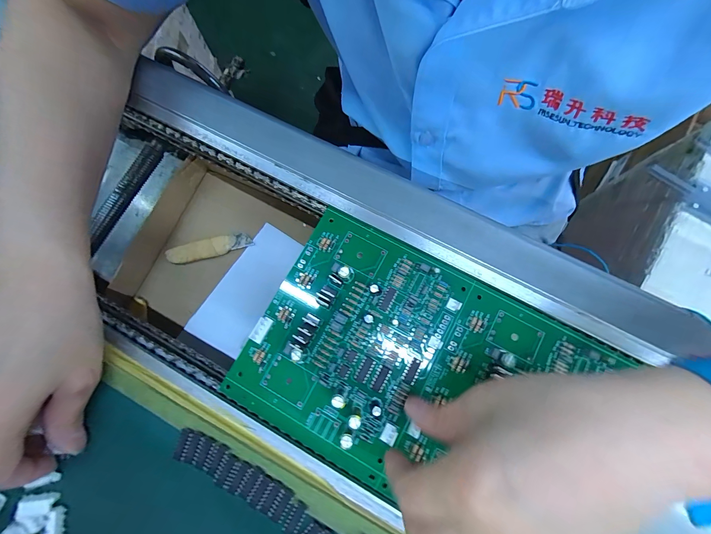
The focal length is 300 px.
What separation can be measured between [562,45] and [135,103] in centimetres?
32.9

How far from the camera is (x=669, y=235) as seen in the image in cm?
47.5

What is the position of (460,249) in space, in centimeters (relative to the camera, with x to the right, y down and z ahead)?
(7.8, -1.3, 22.7)

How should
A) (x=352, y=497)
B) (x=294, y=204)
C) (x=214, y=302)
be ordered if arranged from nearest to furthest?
1. (x=352, y=497)
2. (x=294, y=204)
3. (x=214, y=302)

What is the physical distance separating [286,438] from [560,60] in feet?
0.96

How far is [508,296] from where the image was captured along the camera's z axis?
23.2 cm

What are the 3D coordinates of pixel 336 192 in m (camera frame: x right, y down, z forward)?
(-0.016, -0.060, 0.244)

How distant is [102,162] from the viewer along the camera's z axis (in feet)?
0.78

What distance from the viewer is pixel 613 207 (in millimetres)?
649

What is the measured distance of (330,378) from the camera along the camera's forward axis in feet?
0.73

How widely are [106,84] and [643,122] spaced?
359mm

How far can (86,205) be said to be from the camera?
0.21m

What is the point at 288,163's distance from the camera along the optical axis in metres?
0.25

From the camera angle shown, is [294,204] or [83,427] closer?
[83,427]

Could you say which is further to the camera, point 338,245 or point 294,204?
point 294,204

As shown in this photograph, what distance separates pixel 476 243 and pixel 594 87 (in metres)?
0.11

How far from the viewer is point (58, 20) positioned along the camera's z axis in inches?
8.25

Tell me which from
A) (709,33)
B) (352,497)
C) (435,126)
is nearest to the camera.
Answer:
(709,33)

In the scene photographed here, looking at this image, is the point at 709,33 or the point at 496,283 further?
the point at 496,283

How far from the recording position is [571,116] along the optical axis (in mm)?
180

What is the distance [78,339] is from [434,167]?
288mm

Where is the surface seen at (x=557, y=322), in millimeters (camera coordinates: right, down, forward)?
(153, 42, 230)

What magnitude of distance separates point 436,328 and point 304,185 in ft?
0.51
